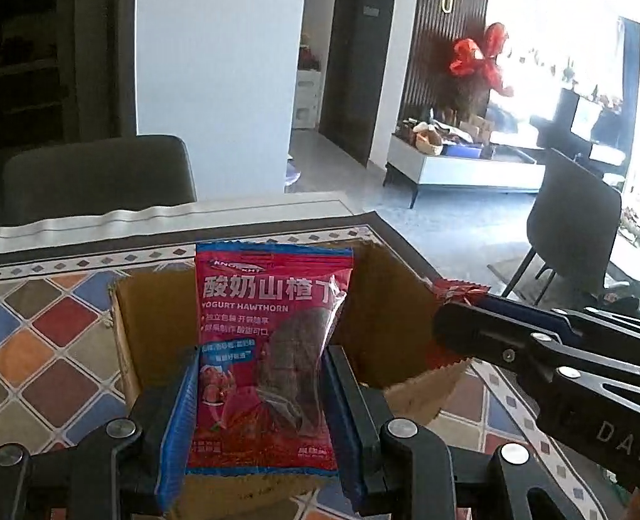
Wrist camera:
Of the spot at (52,133) and the spot at (133,257), the shallower in depth is the spot at (133,257).
The spot at (73,21) has a depth from the camera of 103.0 cm.
From the viewpoint of this photo, the spot at (530,226) is 139.8 cm away.
The distance separating the spot at (73,21) and the spot at (172,170) is roughly 105.2 cm.
The spot at (234,44) lies at roughly 117.6 cm from the camera.
The distance from the camera to the spot at (251,362) comes out to 11.3 cm.
The distance from the camera to the spot at (172,170) is 65.5 cm.
Measured point to point, the spot at (52,133) and the spot at (530,226) are 328.3 cm apart.
